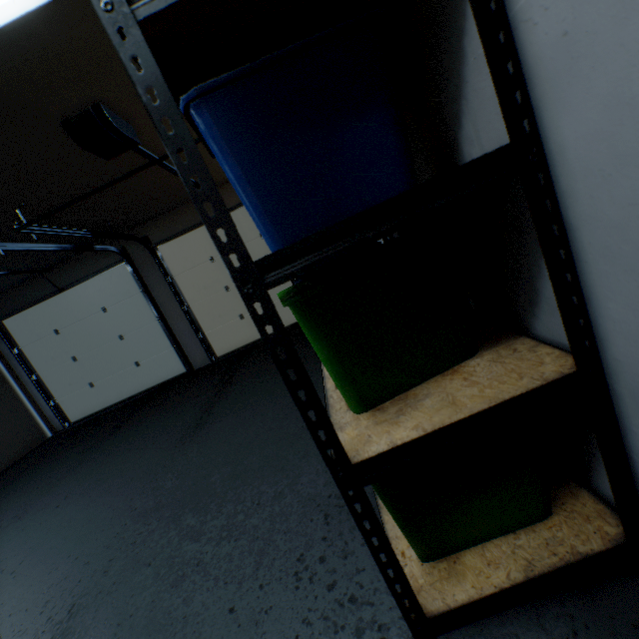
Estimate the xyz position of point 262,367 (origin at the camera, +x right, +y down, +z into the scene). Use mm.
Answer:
(-692, 583, 3850)

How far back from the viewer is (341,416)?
0.89 meters

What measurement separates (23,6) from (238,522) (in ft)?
7.94

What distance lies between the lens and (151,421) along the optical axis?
374 cm

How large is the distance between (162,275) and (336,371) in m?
5.16

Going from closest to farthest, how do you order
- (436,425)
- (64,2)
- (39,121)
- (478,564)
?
1. (436,425)
2. (478,564)
3. (64,2)
4. (39,121)

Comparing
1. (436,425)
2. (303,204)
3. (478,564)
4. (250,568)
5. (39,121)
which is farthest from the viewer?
(39,121)

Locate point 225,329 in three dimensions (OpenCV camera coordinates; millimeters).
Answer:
(-1591, 177, 5387)

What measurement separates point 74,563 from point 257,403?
1.46 metres

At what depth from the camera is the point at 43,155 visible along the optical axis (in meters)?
2.39

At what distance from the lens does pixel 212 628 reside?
1090 millimetres

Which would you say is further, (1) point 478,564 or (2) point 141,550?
(2) point 141,550

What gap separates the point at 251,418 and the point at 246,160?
2.24m

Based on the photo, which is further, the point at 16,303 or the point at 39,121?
the point at 16,303

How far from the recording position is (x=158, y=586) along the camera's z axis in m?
1.37

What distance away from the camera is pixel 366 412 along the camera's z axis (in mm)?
852

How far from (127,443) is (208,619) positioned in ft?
9.09

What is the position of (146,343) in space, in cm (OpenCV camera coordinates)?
(-292, 41, 539)

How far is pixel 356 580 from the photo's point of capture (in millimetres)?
1031

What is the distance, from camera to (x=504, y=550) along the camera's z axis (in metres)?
0.84

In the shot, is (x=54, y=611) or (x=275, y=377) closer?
(x=54, y=611)

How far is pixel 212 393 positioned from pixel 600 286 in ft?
12.2

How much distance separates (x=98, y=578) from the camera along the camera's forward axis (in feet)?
5.17
